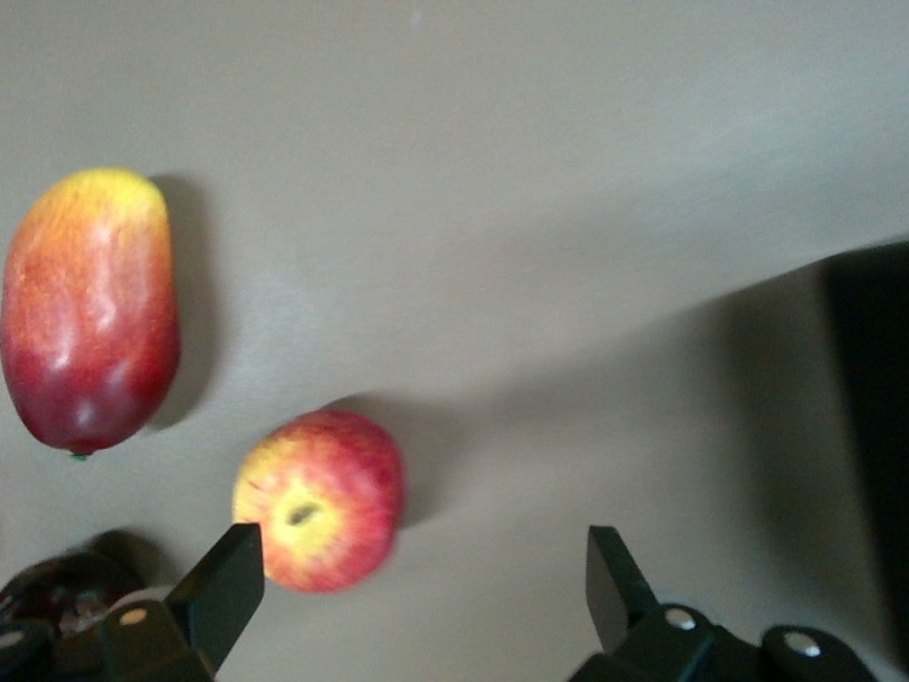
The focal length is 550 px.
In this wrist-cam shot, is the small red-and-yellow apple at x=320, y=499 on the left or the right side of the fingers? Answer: Left.
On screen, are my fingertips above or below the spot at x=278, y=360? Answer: Below.
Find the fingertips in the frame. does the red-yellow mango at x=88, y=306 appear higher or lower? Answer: Higher.
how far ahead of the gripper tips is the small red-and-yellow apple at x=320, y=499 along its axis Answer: 1.7 in.
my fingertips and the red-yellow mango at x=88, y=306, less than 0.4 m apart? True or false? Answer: True.
